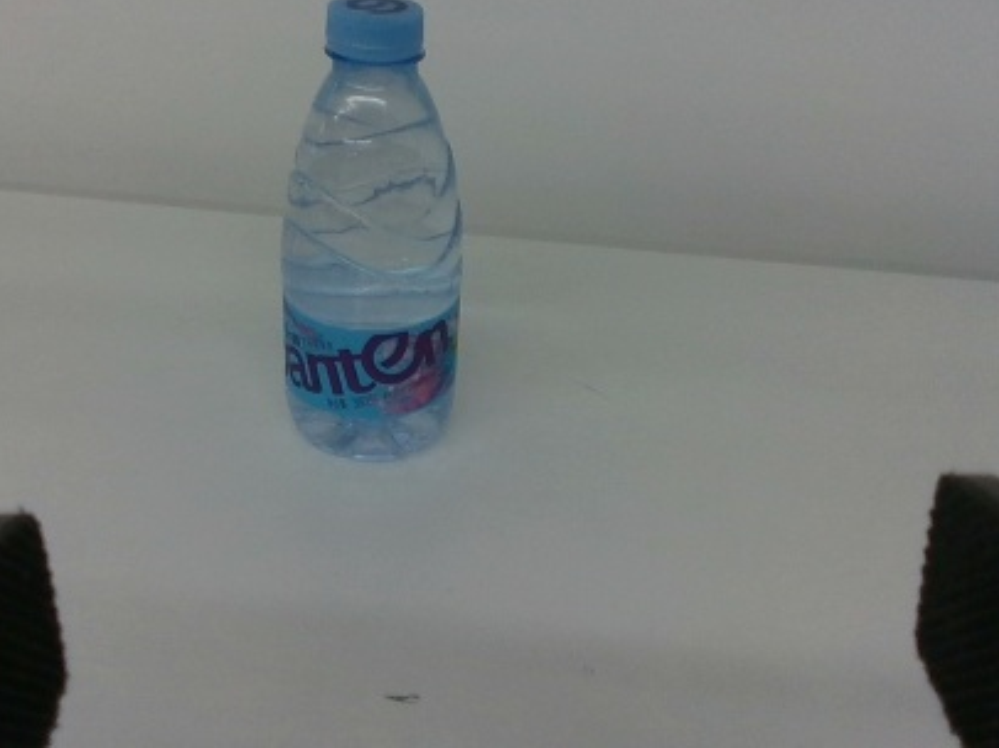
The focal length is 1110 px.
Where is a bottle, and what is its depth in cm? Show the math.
Position in the image: (370, 232)
Edge pixels: (284, 227), (461, 227)
Size in the image = 461 - 284 = 177 px
Physical size ≈ 6.0 cm
Distance = focal length × physical size / size in the image = 1110 × 6.0 / 177 = 37.6 cm
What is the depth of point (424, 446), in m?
0.415
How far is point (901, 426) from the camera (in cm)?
45.8
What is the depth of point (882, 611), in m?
0.363
